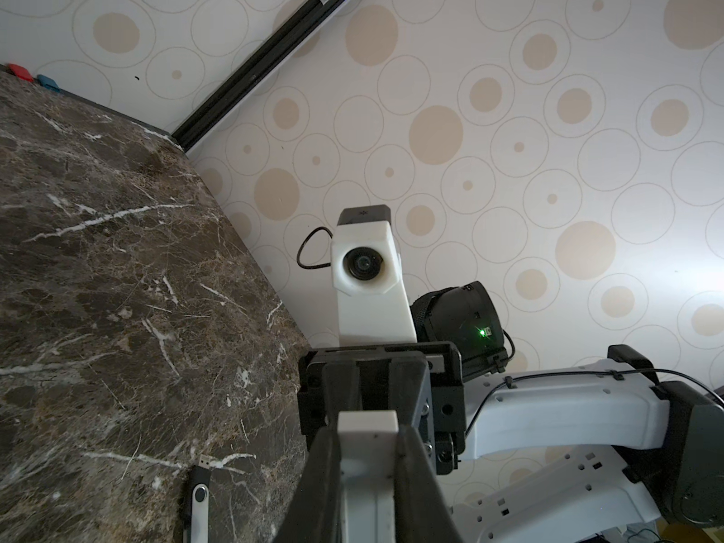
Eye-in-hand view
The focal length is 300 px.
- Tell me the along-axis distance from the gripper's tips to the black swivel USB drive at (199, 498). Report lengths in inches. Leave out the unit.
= 3.8
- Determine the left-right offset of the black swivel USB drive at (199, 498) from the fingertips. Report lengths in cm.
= left 15.1
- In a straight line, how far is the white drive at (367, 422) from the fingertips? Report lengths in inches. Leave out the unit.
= 0.4
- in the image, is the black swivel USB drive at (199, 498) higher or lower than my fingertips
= lower
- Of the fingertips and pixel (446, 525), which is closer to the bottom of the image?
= pixel (446, 525)
